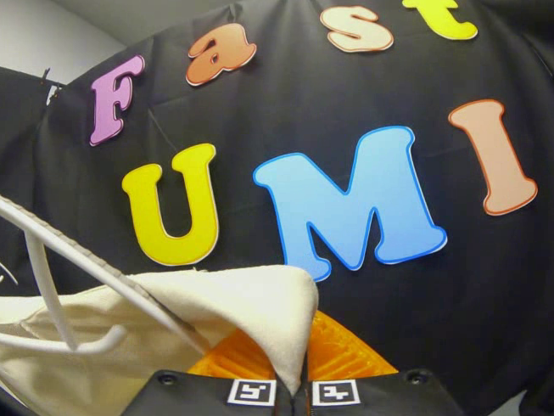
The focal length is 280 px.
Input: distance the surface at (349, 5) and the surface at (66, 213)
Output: Around 46.8 inches.
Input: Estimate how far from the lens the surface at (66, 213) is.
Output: It's about 29.2 inches away.
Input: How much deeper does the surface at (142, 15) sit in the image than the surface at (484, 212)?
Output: Looks like 32.1 inches.
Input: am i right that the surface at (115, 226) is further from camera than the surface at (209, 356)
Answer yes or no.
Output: yes
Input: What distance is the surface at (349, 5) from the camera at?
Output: The camera is 22.1 inches from the surface at (349, 5).
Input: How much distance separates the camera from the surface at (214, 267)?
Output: The depth is 23.5 inches.
